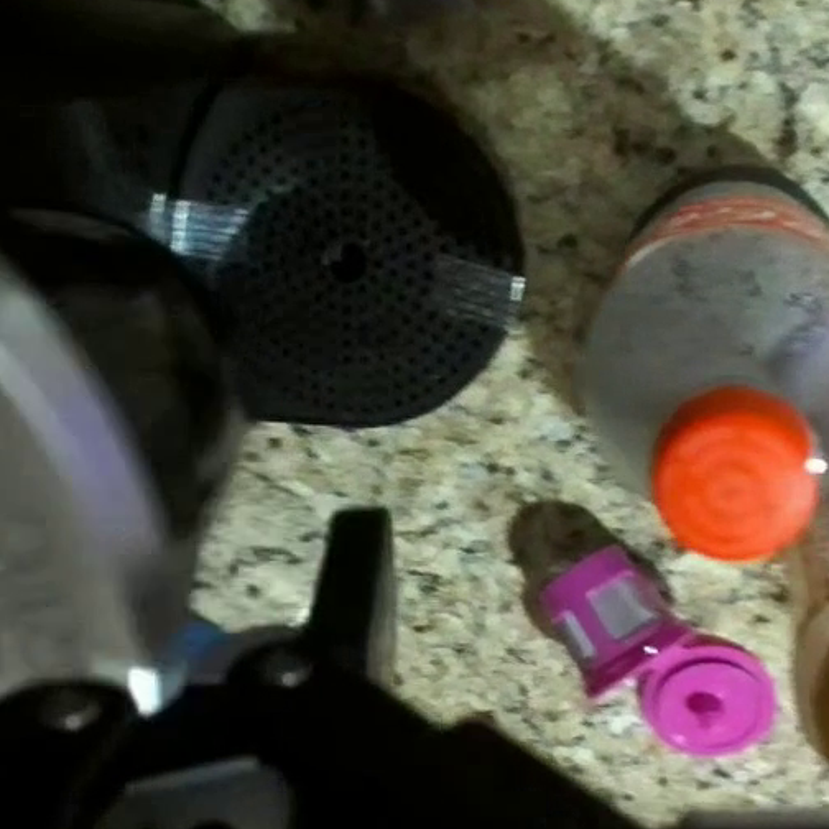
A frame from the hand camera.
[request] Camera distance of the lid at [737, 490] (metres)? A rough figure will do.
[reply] 0.22 metres
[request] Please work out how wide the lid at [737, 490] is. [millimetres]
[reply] 28 millimetres
